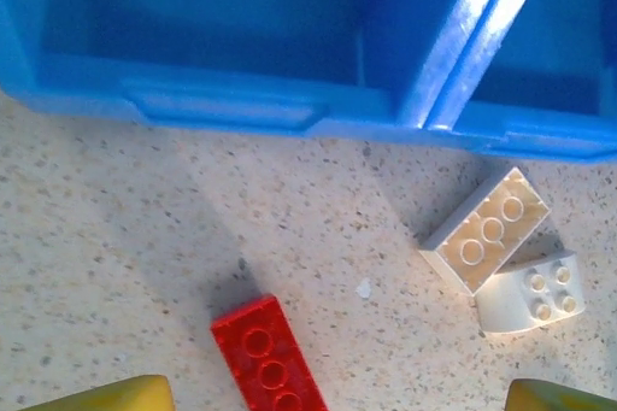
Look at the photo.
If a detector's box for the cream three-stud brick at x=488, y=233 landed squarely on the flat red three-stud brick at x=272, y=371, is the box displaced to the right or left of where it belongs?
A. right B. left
B.
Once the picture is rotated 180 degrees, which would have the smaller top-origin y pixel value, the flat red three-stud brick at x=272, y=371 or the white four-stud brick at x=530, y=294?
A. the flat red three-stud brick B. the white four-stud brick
A.
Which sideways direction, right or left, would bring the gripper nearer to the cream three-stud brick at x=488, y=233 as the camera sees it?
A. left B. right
B.
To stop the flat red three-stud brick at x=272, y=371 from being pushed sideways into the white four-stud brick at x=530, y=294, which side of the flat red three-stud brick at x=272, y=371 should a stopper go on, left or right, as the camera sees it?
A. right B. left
A.
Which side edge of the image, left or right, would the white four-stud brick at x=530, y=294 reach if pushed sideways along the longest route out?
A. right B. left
B.
